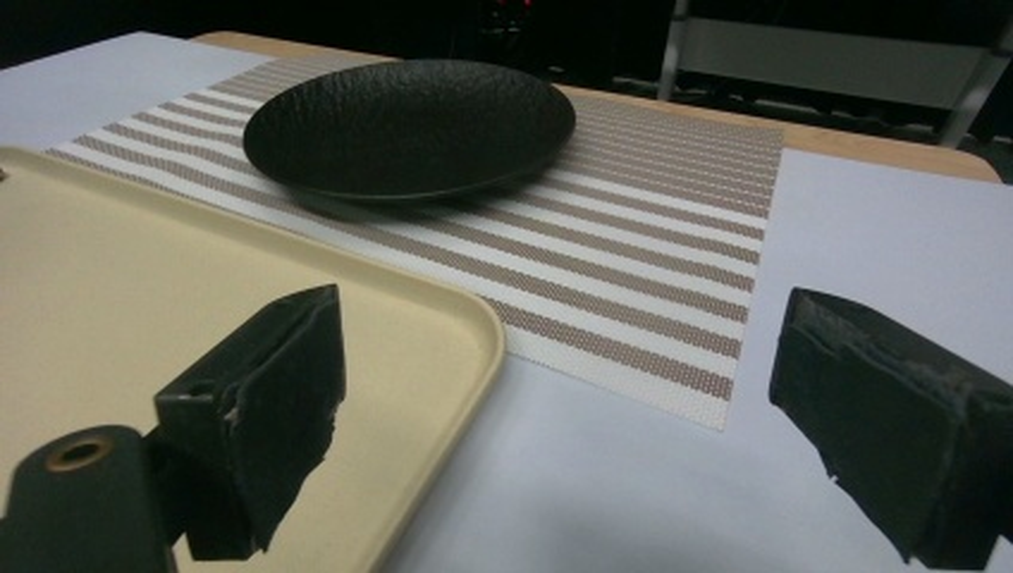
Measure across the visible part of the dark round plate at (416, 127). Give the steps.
Actual size ≈ 20.1 cm
Opposite edges: (247, 130), (572, 130)
Size in the image = 572 − 247 = 325 px
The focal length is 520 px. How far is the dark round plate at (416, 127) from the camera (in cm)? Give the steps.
Distance from the camera = focal length × actual size / size in the image = 520 × 20.1 / 325 = 32.2 cm
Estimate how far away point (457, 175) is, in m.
0.299
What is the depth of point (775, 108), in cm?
186.7
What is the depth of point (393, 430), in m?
0.182
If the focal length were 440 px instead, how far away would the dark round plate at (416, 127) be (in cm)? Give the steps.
Distance from the camera = focal length × actual size / size in the image = 440 × 20.1 / 325 = 27.2 cm
